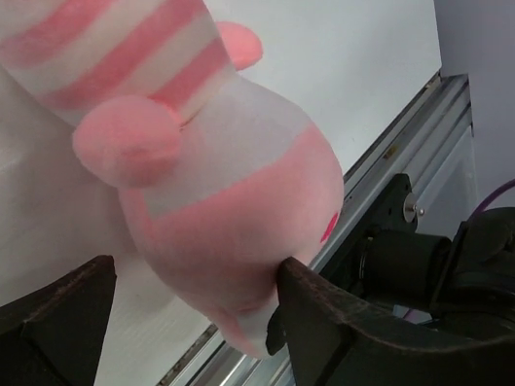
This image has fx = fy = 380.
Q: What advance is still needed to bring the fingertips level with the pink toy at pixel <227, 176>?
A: About 6 mm.
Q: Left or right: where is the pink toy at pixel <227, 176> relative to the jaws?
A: Right.
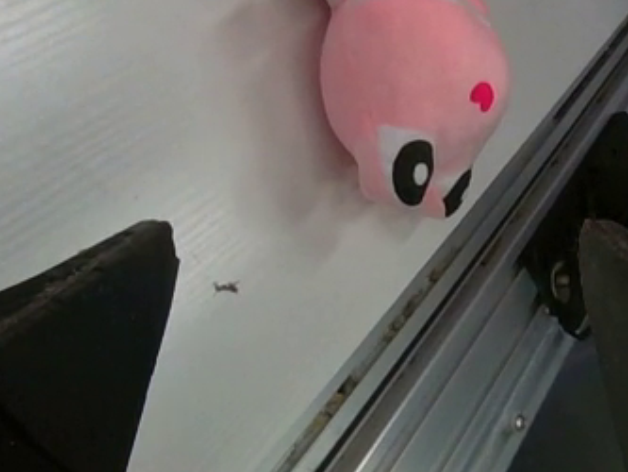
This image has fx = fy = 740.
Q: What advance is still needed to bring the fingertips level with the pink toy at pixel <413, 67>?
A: About 148 mm.
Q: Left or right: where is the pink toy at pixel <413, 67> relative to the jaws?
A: Right.
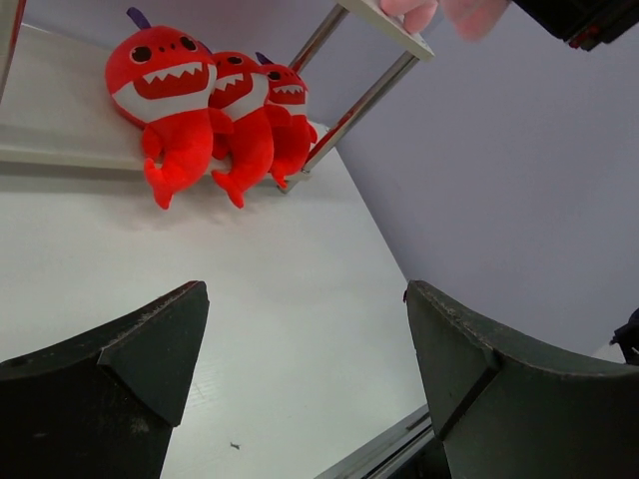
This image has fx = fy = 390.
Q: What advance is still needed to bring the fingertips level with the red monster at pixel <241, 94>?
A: About 408 mm.
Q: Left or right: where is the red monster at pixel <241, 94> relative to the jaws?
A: Left.
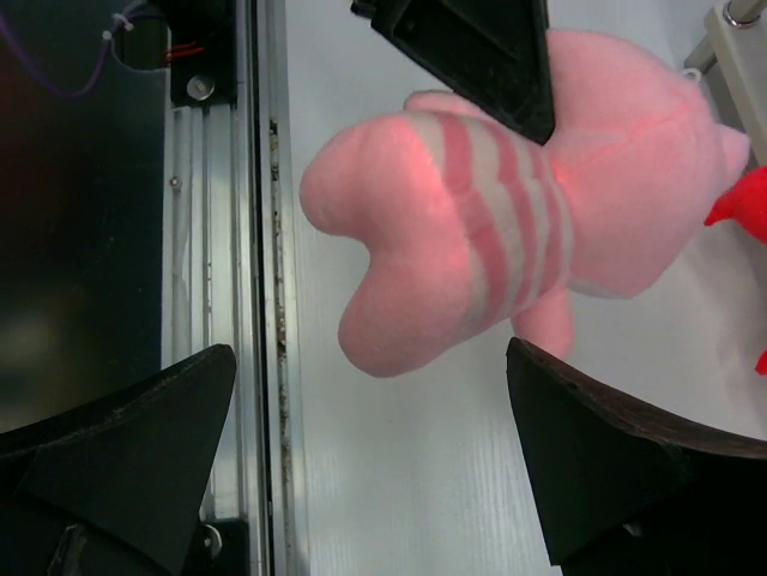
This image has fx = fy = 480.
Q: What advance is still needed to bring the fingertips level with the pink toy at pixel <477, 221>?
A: About 34 mm.
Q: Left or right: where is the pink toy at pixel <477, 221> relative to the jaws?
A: Right.
